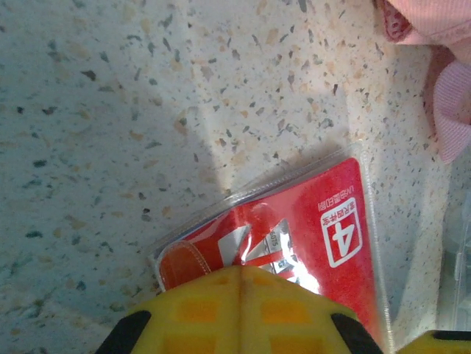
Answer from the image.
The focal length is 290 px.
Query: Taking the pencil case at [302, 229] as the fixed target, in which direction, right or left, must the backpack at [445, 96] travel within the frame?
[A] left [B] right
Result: A
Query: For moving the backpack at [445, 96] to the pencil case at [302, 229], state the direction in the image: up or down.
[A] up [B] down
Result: B
